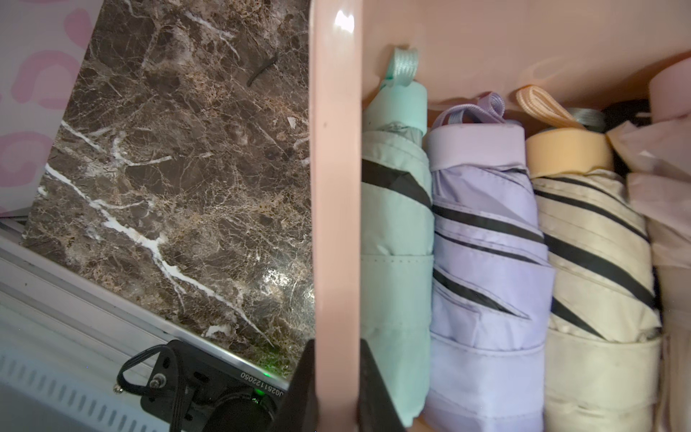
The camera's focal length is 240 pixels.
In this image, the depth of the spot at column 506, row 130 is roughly 13 cm.
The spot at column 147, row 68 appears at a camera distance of 22 cm.
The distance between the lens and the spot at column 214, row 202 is 23 cm.
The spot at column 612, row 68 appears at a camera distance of 12 cm.
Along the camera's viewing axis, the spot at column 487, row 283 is 11 cm out.
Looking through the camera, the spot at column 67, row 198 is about 23 cm away.
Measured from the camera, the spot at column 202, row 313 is 24 cm away.
